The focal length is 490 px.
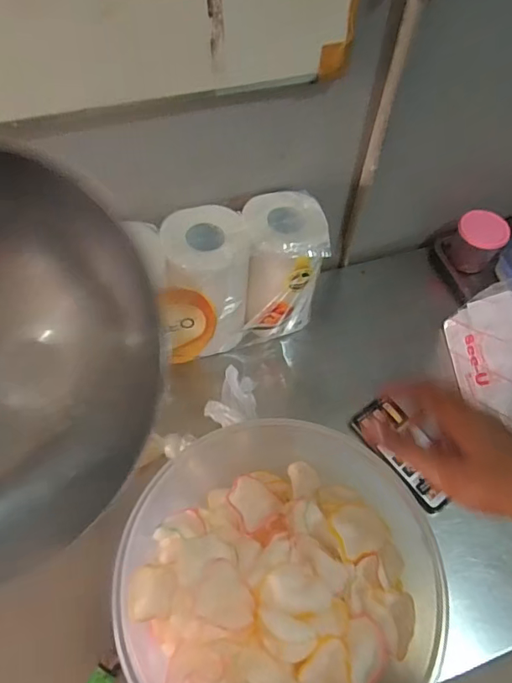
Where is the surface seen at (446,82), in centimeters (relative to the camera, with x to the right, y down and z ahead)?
(33.8, -46.1, 87.0)

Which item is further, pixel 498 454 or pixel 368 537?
pixel 368 537

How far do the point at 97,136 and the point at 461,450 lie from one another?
47.6 centimetres

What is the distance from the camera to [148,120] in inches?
21.50

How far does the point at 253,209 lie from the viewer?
25.21 inches

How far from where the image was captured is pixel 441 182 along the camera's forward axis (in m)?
0.937

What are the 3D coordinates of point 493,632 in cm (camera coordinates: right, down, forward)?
(28.7, 35.3, 59.2)

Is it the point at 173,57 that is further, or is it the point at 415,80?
the point at 415,80

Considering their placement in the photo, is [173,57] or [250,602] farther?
[173,57]

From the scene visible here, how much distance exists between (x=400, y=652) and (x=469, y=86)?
2.853 ft

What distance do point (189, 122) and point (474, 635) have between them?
70.6cm

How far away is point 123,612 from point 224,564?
85 mm

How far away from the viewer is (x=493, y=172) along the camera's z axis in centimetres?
89.1

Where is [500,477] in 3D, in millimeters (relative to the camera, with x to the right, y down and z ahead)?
(171, 95, 342)

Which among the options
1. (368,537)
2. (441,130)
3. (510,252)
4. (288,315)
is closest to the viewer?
(368,537)

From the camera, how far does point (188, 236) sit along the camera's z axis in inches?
24.15

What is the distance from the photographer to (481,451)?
351 mm

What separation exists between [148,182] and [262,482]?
1.224 feet

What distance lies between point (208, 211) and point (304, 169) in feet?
0.449

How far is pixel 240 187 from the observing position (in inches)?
24.73

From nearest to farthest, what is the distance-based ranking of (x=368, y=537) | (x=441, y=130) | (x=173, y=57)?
1. (x=368, y=537)
2. (x=173, y=57)
3. (x=441, y=130)

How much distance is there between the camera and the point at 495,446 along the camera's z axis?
1.159 feet

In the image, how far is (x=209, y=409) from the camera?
664 mm
